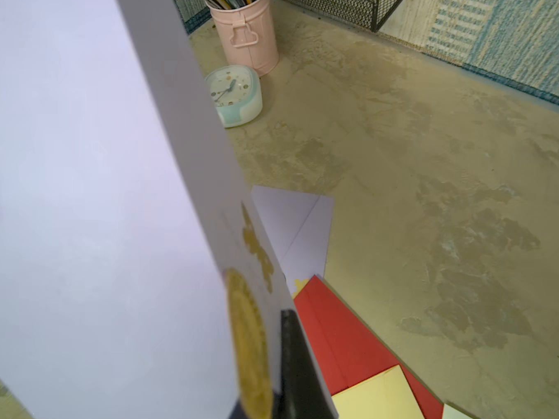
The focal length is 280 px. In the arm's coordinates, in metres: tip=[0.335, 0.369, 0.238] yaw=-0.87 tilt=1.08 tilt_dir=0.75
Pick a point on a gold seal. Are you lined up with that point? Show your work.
Gold seal: pixel (249, 349)
Going straight down, the gripper lands at: (301, 366)
Offset right in the image ≈ -0.005 m
Offset up in the image ≈ -0.008 m, after correcting for the viewing angle (in raw pixels, the point is above the landing spot)
Image right, in the arm's axes = (cos(yaw), sin(yaw)) = (cos(-0.87), sin(-0.87)) = (0.645, -0.764)
Image up, in the arm's axes = (-sin(yaw), cos(yaw)) = (0.764, 0.645)
Move = offset right × image right + offset up × image up = -0.005 × (0.645, -0.764) + (-0.008) × (0.764, 0.645) = (-0.009, -0.001) m
New position = tip + move = (0.335, 0.369) + (-0.009, -0.001) = (0.326, 0.368) m
Distance to move = √((-0.009)² + (-0.001)²) = 0.009 m
Lined up (within 0.02 m)? 0.009 < 0.02, so yes
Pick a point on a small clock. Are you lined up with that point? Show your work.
Small clock: pixel (234, 96)
Going straight down, the gripper lands at: (301, 366)
Offset right in the image ≈ -0.086 m
Offset up in the image ≈ 0.316 m
Image right, in the arm's axes = (cos(yaw), sin(yaw)) = (cos(-0.87), sin(-0.87)) = (0.645, -0.764)
Image up, in the arm's axes = (-sin(yaw), cos(yaw)) = (0.764, 0.645)
Move = offset right × image right + offset up × image up = -0.086 × (0.645, -0.764) + 0.316 × (0.764, 0.645) = (0.186, 0.270) m
New position = tip + move = (0.335, 0.369) + (0.186, 0.270) = (0.521, 0.639) m
Distance to move = √(0.186² + 0.270²) = 0.328 m
Lined up (within 0.02 m)? 0.328 ≥ 0.02, so no
